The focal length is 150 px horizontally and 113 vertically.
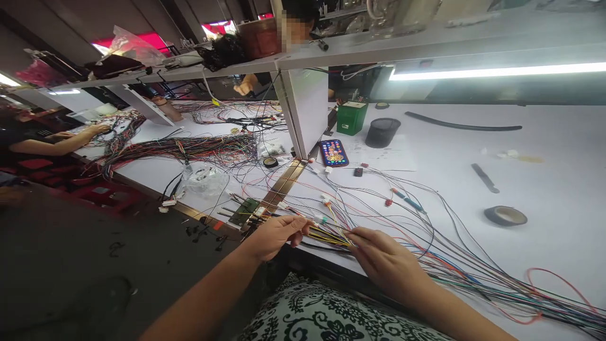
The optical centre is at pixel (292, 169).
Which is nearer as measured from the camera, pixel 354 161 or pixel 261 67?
pixel 261 67

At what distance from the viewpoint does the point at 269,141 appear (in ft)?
2.07

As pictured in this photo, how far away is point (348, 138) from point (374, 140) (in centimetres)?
10.7

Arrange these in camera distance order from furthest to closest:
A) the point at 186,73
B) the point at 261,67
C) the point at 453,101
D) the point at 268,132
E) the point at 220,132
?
the point at 453,101 → the point at 220,132 → the point at 268,132 → the point at 186,73 → the point at 261,67

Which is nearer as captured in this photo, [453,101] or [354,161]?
[354,161]

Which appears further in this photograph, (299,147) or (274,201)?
(299,147)

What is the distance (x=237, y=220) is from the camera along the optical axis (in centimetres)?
42.1

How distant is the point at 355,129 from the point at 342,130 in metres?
0.05

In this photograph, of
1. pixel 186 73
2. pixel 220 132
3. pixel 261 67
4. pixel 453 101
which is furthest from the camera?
pixel 453 101

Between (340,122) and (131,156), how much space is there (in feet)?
3.48

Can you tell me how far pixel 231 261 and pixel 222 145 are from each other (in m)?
0.59

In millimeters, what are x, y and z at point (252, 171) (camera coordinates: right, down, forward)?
(-147, 11, 551)

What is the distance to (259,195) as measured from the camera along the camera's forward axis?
470 millimetres

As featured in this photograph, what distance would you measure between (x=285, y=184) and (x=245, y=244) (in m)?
0.26

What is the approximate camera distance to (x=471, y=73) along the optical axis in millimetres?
235

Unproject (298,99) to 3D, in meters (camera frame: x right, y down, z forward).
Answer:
(0.014, -0.213, 0.345)

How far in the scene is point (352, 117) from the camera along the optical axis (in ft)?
1.75

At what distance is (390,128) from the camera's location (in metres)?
0.48

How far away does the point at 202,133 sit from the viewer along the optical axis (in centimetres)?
83.0

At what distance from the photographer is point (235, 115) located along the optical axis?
2.992 ft

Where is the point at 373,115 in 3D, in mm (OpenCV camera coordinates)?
(363, -317, 667)

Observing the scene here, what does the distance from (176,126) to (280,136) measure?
2.655ft

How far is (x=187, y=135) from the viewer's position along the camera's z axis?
0.86 meters
